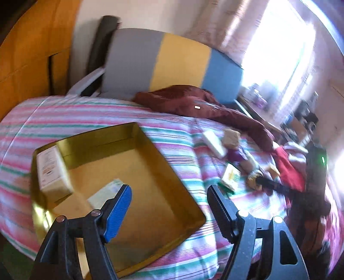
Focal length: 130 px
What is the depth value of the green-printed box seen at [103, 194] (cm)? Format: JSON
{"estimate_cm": 19.5}
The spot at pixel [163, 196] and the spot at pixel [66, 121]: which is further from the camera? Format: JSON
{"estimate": "spot at pixel [66, 121]"}
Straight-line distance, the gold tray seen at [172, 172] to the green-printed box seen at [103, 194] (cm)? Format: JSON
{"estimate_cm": 13.3}
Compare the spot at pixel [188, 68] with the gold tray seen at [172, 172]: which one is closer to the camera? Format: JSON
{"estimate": "gold tray seen at [172, 172]"}
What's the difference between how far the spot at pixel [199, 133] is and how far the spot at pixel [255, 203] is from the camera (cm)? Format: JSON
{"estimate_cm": 14.6}
